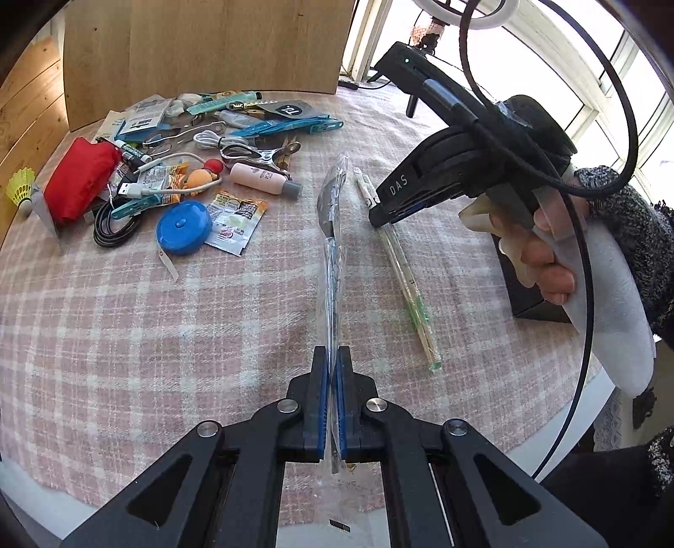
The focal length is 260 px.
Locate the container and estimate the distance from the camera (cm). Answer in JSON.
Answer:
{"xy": [526, 295], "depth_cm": 21.7}

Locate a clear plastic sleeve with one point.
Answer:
(332,219)

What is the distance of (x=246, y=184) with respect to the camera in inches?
8.77

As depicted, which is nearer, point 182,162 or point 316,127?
point 182,162

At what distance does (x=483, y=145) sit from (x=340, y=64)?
393mm

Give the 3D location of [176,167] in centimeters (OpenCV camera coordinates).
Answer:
(-14.8, -11.1, 19.4)

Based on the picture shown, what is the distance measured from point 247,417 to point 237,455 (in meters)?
0.098

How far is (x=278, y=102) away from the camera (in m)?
0.306

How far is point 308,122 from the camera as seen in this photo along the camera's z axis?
0.861ft

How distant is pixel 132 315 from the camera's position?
6.11 inches

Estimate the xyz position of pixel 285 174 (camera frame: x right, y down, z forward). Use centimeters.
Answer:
(-4.5, -10.5, 22.8)

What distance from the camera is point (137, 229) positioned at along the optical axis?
18.6 centimetres

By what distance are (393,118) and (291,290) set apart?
36.2 cm

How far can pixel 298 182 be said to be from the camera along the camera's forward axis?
9.75 inches

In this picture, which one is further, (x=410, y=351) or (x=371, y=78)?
(x=371, y=78)

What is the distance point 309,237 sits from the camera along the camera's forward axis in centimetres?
21.9

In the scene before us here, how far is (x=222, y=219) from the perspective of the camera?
202 mm

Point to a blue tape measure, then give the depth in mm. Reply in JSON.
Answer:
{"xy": [183, 228], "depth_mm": 181}

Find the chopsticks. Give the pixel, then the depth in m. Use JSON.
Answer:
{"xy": [406, 283], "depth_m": 0.216}

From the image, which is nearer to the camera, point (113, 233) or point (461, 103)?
point (461, 103)

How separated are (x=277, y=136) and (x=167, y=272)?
0.635 ft
